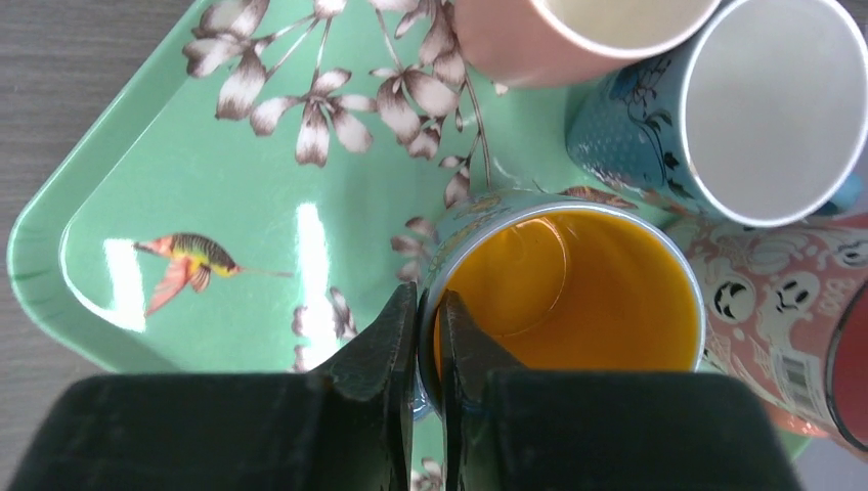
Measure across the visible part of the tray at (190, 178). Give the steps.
Actual span ≈ 24.9 cm
Edge pixels: (12, 283), (495, 86)
Span in pixels = sqrt((495 - 12)^2 + (283 - 86)^2) = 522 px
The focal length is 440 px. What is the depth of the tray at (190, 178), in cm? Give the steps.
Depth = focal length * actual span / span in pixels = 440 * 24.9 / 522 = 21.0 cm
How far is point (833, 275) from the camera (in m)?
0.164
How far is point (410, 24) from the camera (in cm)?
22.5
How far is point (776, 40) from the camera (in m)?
0.169
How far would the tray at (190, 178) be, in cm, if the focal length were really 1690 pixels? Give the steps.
Depth = focal length * actual span / span in pixels = 1690 * 24.9 / 522 = 80.6 cm
